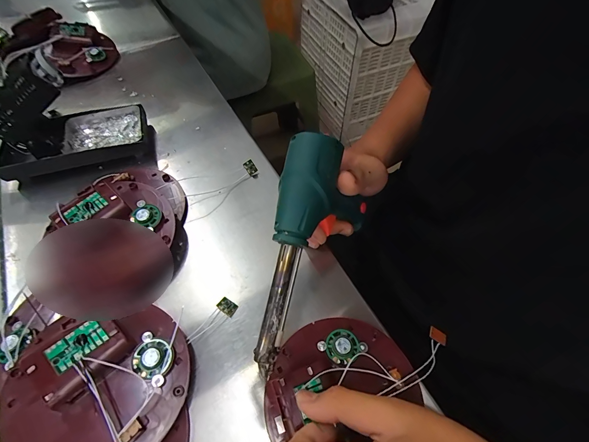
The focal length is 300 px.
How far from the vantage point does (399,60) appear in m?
1.018

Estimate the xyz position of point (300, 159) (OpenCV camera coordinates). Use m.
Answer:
(0.005, -0.046, 0.225)

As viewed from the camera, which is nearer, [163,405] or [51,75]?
[163,405]

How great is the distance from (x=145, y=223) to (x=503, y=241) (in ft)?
1.247

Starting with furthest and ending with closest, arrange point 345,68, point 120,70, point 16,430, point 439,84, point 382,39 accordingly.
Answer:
point 345,68, point 382,39, point 120,70, point 439,84, point 16,430

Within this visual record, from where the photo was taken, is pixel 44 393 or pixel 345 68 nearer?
pixel 44 393

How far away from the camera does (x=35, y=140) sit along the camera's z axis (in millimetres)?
347

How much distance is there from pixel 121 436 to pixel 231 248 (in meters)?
0.172

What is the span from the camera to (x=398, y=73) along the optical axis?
1058 mm

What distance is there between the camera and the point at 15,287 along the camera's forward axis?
294mm

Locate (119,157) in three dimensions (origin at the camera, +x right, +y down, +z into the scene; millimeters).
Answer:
(-216, -78, 373)

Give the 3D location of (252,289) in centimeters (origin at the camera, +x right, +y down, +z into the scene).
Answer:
(-4.5, 7.3, 32.6)

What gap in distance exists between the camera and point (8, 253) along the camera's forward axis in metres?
0.312

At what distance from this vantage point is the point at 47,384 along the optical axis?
0.673ft

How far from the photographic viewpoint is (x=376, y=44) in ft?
2.992

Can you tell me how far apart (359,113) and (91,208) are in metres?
1.025

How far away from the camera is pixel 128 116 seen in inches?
15.69

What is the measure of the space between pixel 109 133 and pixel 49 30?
9.10 inches

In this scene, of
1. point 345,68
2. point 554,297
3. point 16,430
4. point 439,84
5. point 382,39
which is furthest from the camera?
point 345,68

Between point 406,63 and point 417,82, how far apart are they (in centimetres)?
76.7

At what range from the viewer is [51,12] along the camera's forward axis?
1.607 feet

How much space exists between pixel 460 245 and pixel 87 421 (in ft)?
1.273
